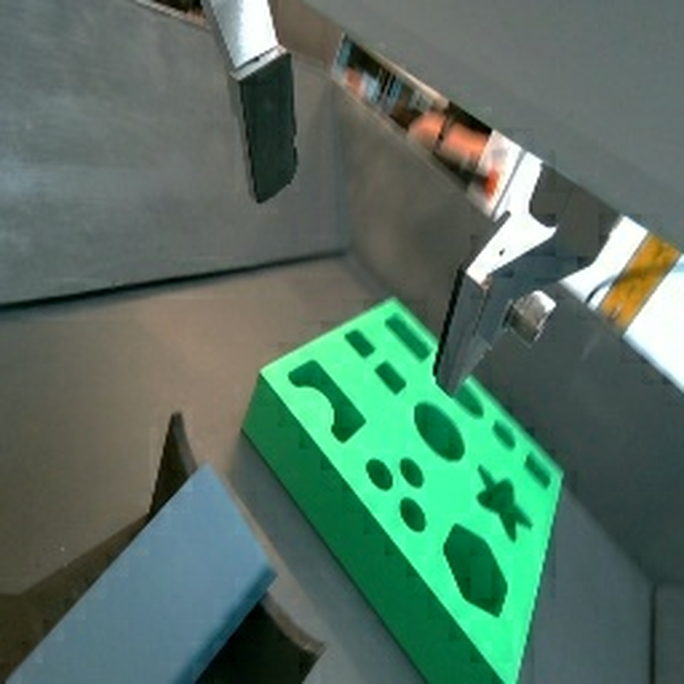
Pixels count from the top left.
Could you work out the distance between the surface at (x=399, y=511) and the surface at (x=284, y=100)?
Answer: About 22.3 cm.
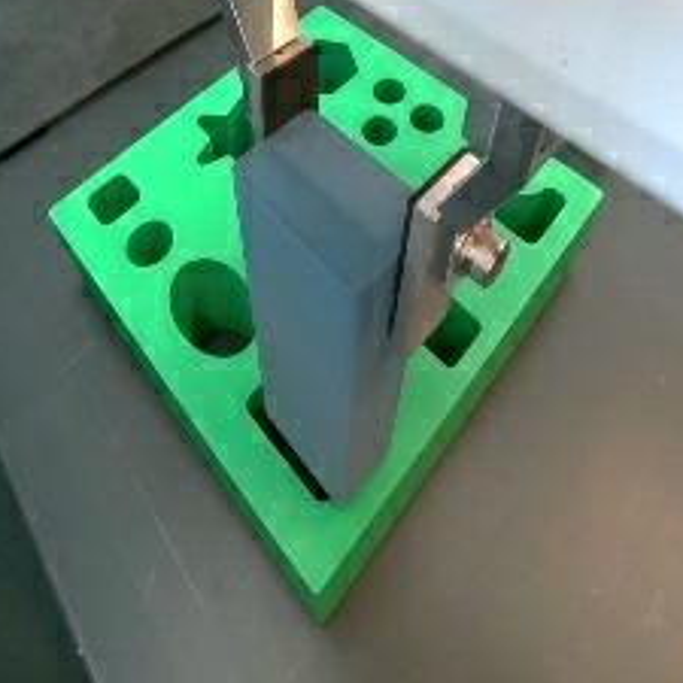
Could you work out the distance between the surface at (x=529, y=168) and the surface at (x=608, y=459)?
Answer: About 20.8 cm.
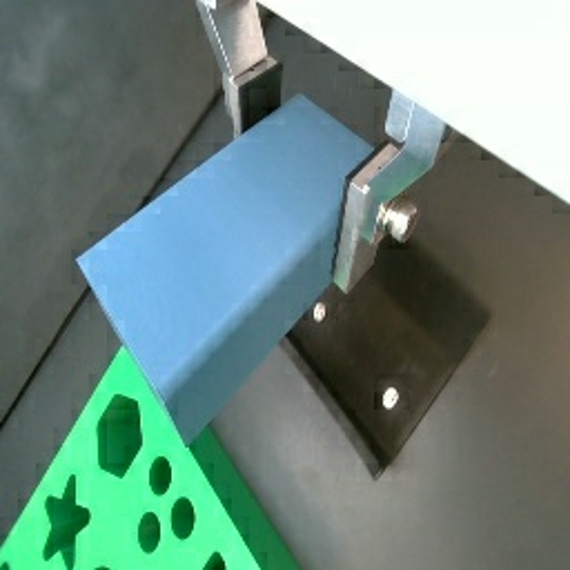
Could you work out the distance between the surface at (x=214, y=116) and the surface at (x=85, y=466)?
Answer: About 29.6 cm.
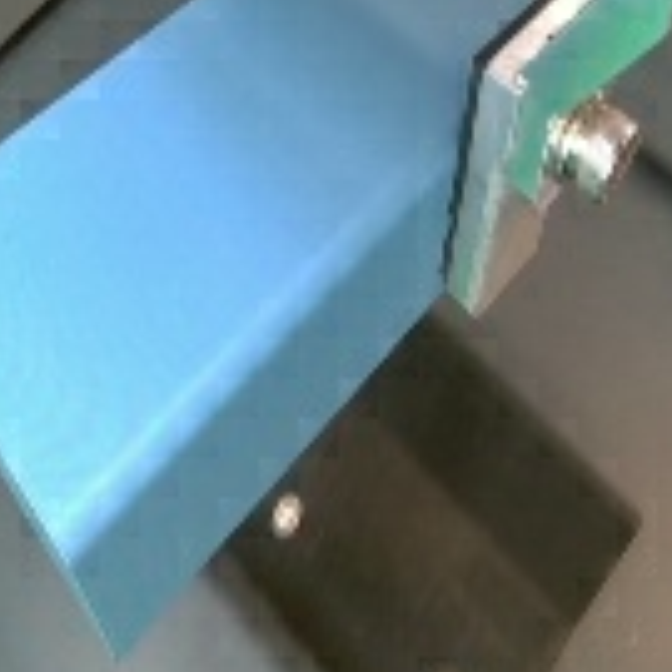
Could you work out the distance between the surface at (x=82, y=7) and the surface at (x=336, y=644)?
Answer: About 26.6 cm.
